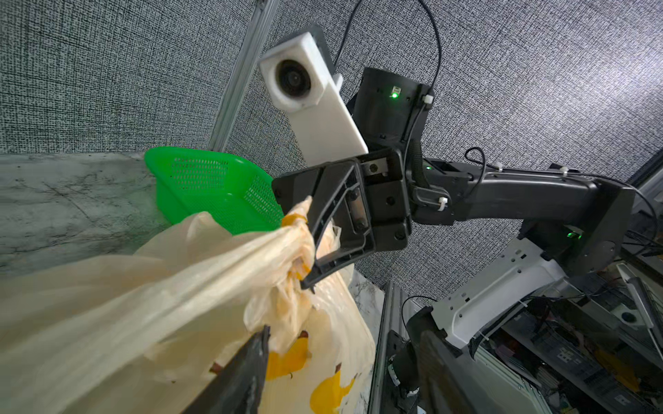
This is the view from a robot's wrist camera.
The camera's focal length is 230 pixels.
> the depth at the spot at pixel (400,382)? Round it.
About 42 cm from the camera.
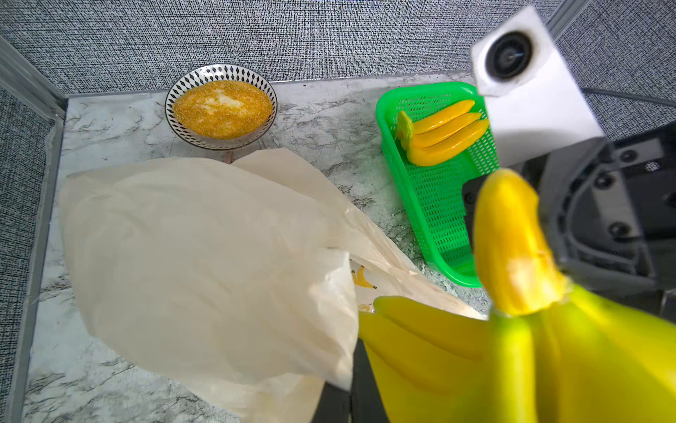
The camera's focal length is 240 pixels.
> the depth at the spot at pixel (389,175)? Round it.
About 51 cm from the camera.
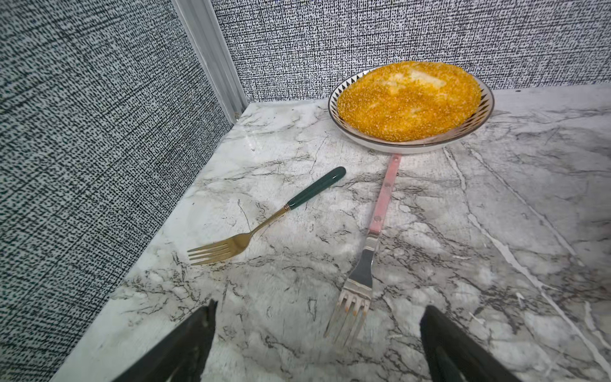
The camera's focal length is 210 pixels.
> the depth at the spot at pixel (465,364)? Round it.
About 7 cm from the camera.
